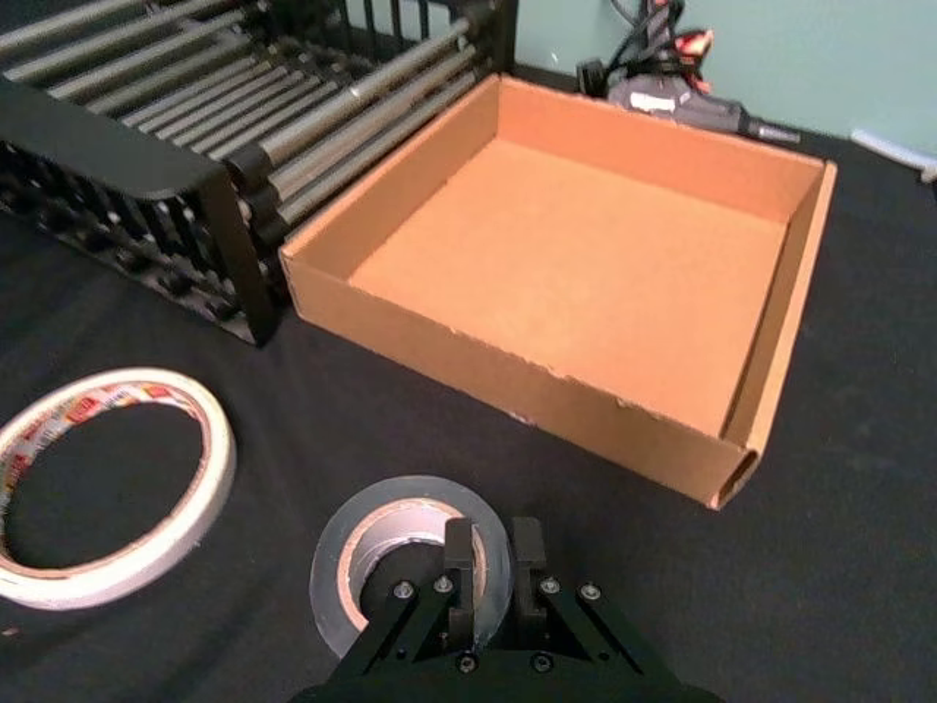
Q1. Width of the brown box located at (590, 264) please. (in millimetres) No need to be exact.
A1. 201 millimetres, roughly.

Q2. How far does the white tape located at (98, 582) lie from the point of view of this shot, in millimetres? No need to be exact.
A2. About 182 millimetres from the camera.

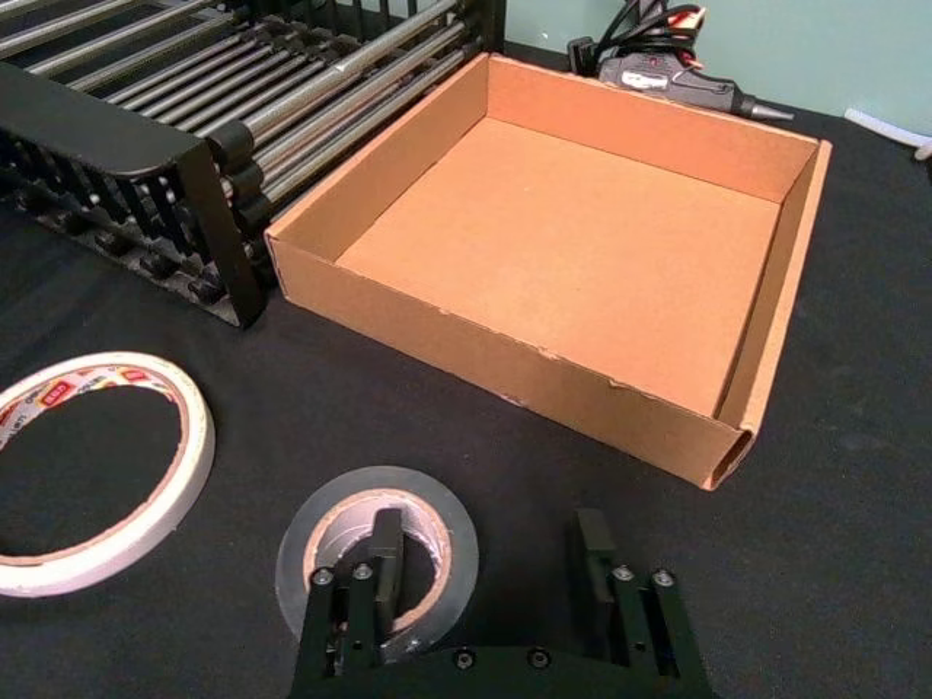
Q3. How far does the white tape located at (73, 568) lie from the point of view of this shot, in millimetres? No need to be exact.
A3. About 176 millimetres from the camera.

